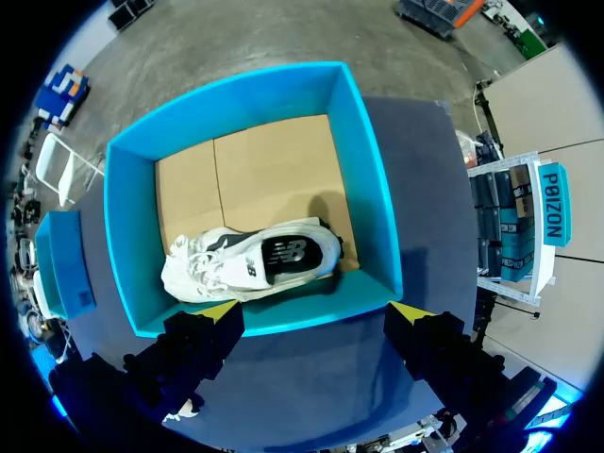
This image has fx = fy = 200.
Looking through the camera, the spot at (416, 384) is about 366 mm away.
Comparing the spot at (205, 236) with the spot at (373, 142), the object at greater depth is the spot at (205, 236).
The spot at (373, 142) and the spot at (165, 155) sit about 368 mm from each other.
